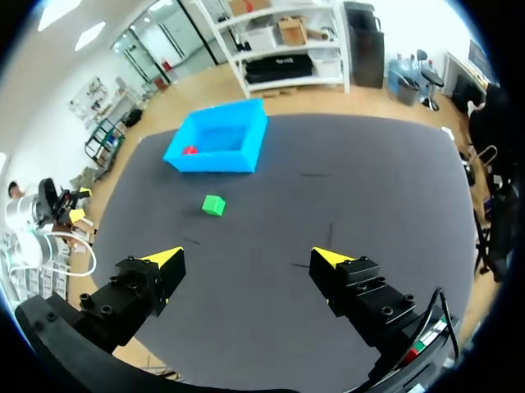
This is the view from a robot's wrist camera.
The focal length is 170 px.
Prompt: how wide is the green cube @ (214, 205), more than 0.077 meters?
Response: nope

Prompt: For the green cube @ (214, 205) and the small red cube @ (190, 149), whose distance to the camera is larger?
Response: I'd go with the small red cube.

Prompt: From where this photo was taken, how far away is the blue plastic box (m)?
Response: About 0.455 meters from the camera.

